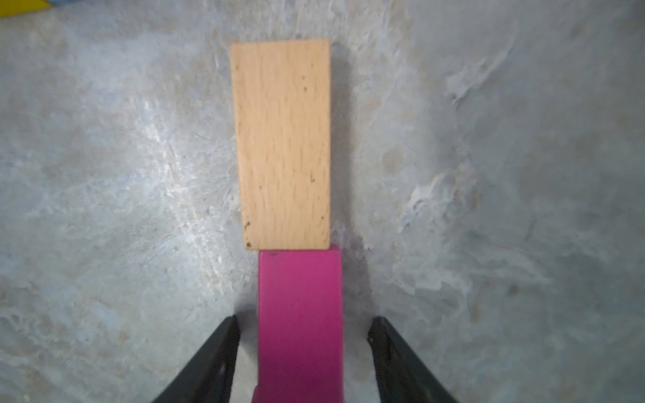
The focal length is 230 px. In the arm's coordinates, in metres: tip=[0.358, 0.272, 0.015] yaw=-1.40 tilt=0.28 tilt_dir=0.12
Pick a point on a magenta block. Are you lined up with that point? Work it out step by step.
Magenta block: at (300, 321)
Where the gripper would land: (309, 330)
Error right in the image ≈ -0.004 m
Error up in the image ≈ 0.015 m
Image right, in the arm's axes = (cos(yaw), sin(yaw)) = (cos(-1.40), sin(-1.40)) = (0.170, -0.985)
Image up, in the arm's axes = (-sin(yaw), cos(yaw)) = (0.985, 0.170)
Move = error right * image right + error up * image up = -0.004 * (0.170, -0.985) + 0.015 * (0.985, 0.170) = (0.014, 0.006) m
Target = tip + move = (0.358, 0.272) + (0.014, 0.006) = (0.372, 0.278) m
Length of the move = sqrt(0.014^2 + 0.006^2) = 0.015 m
Lined up (within 0.02 m)? 0.015 < 0.02, so yes
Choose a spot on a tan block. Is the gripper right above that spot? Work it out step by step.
Tan block: at (282, 142)
Where the gripper would land: (309, 330)
Error right in the image ≈ -0.009 m
Error up in the image ≈ 0.071 m
Image right, in the arm's axes = (cos(yaw), sin(yaw)) = (cos(-1.40), sin(-1.40)) = (0.170, -0.985)
Image up, in the arm's axes = (-sin(yaw), cos(yaw)) = (0.985, 0.170)
Move = error right * image right + error up * image up = -0.009 * (0.170, -0.985) + 0.071 * (0.985, 0.170) = (0.068, 0.021) m
Target = tip + move = (0.358, 0.272) + (0.068, 0.021) = (0.426, 0.293) m
Length of the move = sqrt(0.068^2 + 0.021^2) = 0.071 m
Lined up (within 0.02 m)? 0.071 >= 0.02, so no
